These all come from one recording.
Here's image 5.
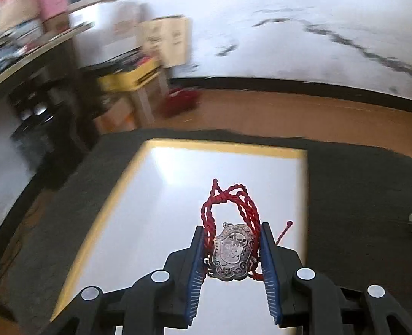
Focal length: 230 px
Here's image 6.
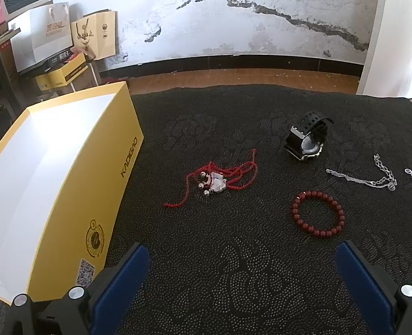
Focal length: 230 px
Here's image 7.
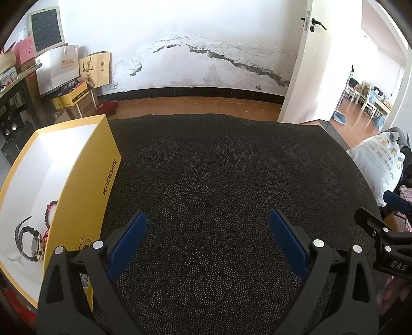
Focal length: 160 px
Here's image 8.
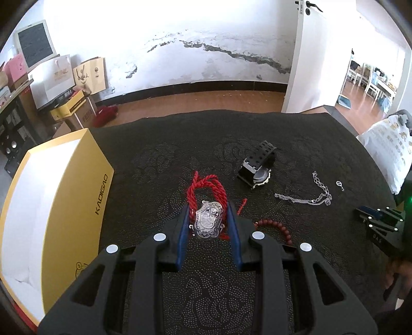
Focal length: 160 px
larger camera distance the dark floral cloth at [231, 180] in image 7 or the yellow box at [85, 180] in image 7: the dark floral cloth
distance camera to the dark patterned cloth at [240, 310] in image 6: 19 centimetres
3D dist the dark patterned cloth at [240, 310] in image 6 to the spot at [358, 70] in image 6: 184 centimetres
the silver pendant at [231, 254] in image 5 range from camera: 11 centimetres
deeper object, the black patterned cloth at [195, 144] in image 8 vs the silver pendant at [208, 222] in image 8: the black patterned cloth
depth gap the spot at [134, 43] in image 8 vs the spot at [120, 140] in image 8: 63 centimetres
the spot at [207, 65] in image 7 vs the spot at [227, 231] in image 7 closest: the spot at [227, 231] in image 7
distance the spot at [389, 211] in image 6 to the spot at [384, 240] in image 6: 5 centimetres
